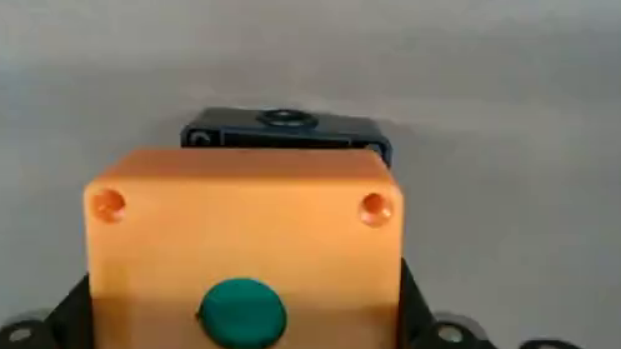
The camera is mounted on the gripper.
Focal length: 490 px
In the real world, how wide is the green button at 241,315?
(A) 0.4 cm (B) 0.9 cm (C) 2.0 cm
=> C
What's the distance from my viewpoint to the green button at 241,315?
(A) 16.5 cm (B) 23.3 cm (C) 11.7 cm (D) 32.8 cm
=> C
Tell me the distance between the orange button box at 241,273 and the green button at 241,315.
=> 1.1 cm.
